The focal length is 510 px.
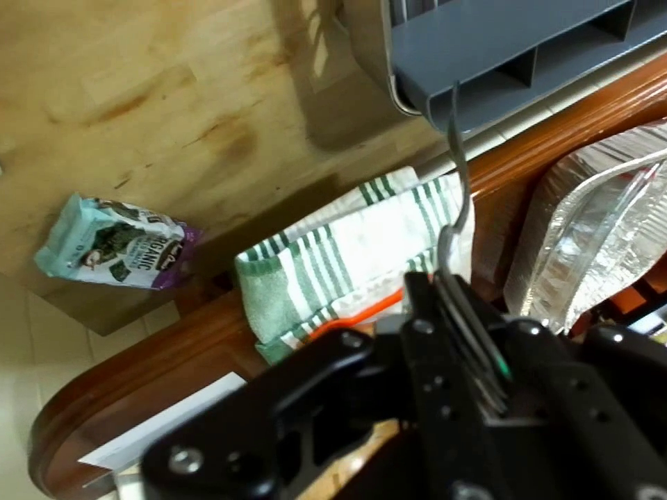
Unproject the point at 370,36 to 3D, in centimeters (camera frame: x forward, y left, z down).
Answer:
(37.4, -2.7, -15.7)

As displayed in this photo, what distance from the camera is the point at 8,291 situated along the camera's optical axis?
0.81 meters

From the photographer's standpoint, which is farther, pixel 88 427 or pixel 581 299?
pixel 581 299

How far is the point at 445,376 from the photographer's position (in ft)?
0.33

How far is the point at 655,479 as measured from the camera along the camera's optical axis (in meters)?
0.07

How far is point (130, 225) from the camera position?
18.99 inches

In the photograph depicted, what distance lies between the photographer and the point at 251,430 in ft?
0.30

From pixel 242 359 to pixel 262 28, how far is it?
0.31 meters

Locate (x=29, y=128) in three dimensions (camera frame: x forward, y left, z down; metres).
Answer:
(0.415, 0.244, -0.098)

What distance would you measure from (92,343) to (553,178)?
630 millimetres

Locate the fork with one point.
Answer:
[460,173]

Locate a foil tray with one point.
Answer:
(629, 208)

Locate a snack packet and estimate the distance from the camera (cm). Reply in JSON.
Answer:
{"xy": [117, 244], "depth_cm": 49.4}

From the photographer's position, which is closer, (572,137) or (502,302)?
(572,137)

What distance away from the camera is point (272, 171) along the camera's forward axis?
0.57 metres

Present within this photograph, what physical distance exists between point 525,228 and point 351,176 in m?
0.21

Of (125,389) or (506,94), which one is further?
(125,389)

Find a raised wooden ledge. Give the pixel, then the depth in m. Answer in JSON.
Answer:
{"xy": [157, 369], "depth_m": 0.474}

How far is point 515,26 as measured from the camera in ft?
1.29

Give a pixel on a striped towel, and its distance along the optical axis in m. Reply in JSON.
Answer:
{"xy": [339, 251], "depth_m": 0.471}

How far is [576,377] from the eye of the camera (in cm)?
9.8

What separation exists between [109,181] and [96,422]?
0.751ft
